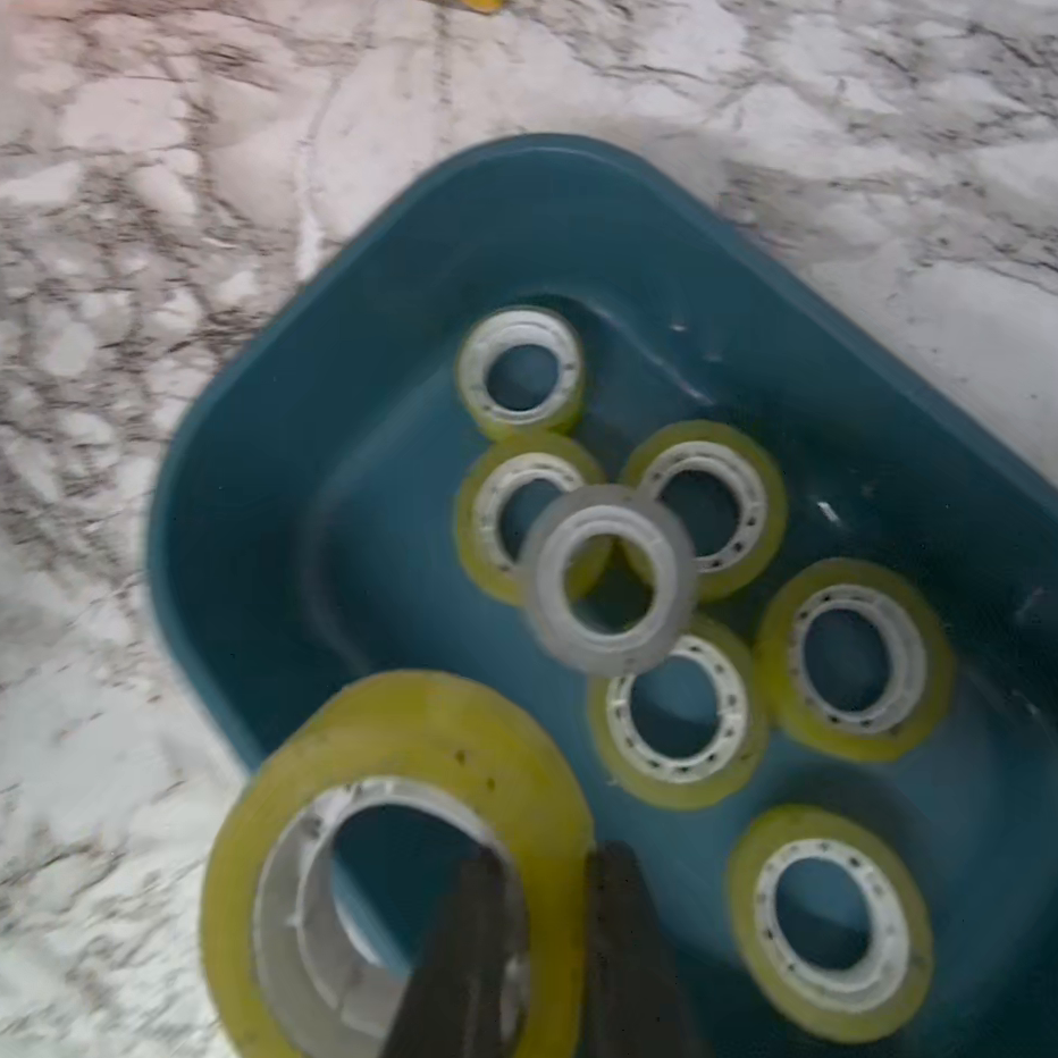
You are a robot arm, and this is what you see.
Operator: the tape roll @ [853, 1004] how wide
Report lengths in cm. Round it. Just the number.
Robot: 5
